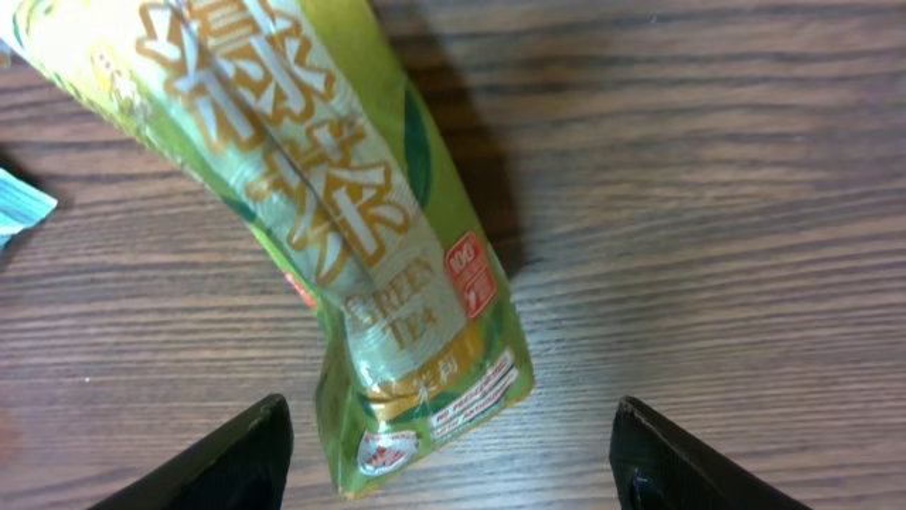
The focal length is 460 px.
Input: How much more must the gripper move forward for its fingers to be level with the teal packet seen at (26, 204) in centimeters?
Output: 5 cm
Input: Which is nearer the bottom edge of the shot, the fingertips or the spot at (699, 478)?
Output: the spot at (699, 478)
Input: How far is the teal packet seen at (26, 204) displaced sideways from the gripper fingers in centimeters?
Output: left by 12 cm
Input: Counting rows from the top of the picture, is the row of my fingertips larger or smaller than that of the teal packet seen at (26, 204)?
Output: larger
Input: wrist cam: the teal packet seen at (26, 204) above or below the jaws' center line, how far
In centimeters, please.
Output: up by 3 cm
